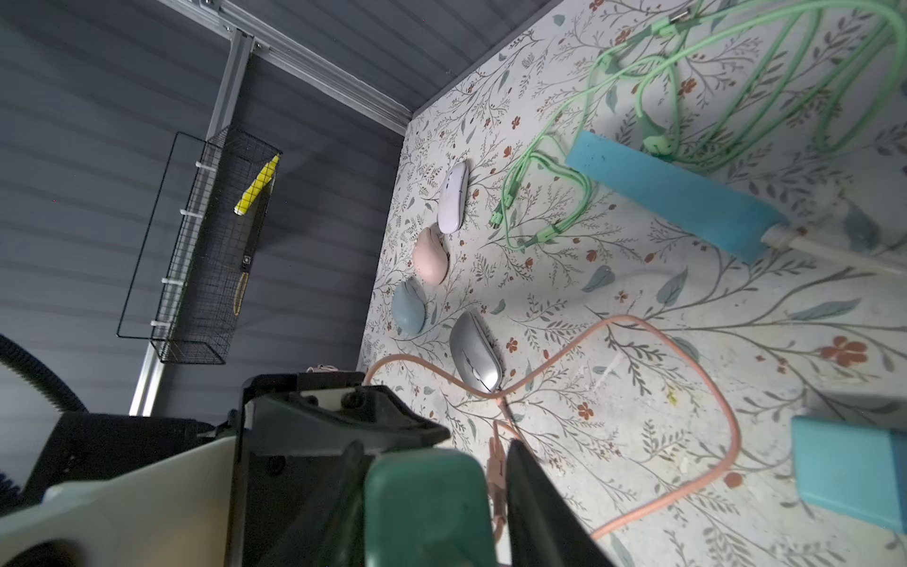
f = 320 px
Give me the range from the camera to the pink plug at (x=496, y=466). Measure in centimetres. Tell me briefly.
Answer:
35.6 cm or so.
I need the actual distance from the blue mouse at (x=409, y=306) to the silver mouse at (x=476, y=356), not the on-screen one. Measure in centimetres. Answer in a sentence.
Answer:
I'd say 18.4 cm.
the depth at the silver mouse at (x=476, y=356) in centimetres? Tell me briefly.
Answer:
Close to 39.6 cm.
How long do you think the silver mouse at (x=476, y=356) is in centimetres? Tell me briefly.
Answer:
Roughly 9.8 cm.
